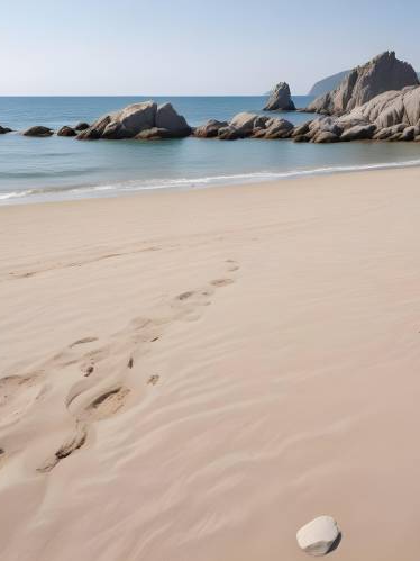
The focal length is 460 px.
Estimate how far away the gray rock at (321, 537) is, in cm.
175.2
